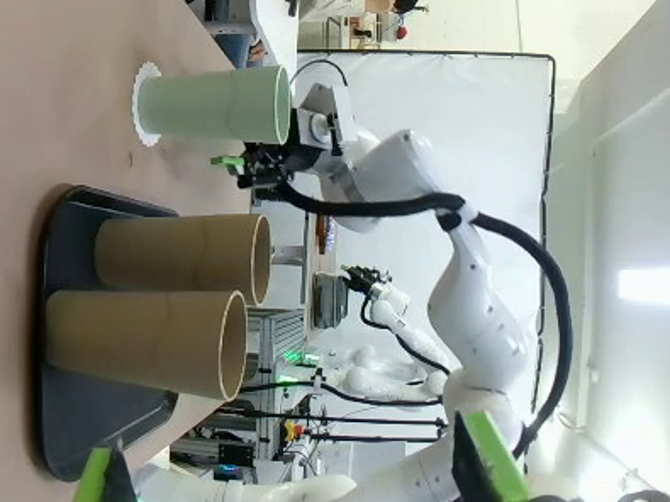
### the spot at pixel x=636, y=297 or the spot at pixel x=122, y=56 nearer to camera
the spot at pixel x=122, y=56

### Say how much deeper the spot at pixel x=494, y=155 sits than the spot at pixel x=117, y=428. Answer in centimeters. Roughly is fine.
280 cm

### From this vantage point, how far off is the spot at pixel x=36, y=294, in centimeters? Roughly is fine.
45 cm

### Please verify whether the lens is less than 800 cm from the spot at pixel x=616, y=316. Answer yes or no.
yes

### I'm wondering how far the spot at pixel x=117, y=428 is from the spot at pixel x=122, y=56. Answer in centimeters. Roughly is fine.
40 cm

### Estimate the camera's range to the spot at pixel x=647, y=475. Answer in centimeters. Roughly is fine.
339 cm

